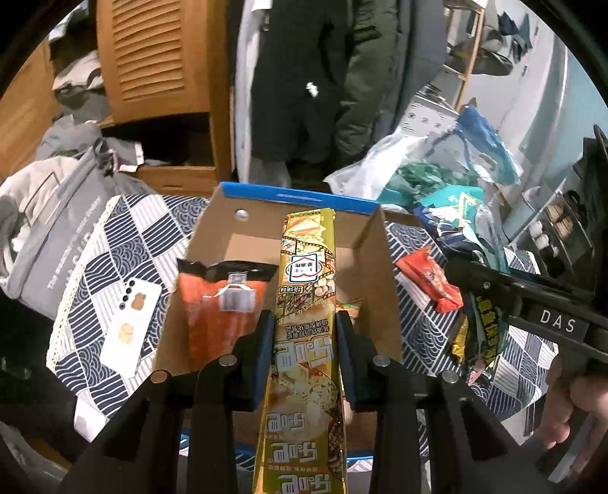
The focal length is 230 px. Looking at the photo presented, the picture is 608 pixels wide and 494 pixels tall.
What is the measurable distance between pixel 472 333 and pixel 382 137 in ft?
1.679

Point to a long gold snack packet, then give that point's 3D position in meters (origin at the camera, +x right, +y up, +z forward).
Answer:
[306, 304], at (0.002, -0.025, 0.119)

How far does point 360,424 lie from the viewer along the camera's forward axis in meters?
0.224

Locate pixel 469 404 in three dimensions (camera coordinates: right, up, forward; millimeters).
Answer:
(54, -48, 49)

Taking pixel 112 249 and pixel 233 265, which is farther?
pixel 112 249

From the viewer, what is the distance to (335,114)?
1.534 ft

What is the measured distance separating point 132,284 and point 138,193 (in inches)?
20.85

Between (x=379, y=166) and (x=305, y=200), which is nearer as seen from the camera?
(x=305, y=200)

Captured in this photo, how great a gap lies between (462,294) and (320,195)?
8.32 inches

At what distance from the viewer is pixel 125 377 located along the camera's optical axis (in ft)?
0.736

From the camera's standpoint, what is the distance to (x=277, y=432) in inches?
3.16

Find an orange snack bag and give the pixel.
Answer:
(220, 304)

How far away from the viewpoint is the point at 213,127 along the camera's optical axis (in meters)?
0.566

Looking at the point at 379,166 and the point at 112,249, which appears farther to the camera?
the point at 379,166

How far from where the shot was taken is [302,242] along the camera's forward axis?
0.480 feet

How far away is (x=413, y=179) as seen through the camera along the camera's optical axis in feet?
1.566

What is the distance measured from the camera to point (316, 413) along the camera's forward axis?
0.085 meters

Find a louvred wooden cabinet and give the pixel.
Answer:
(152, 57)

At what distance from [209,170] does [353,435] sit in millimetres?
775

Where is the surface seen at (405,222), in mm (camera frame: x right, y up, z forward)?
(271, 88, 568)

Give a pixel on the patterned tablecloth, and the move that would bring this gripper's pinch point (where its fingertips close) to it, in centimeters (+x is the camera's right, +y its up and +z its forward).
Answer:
(125, 232), offset (-33.9, 8.0, 22.3)
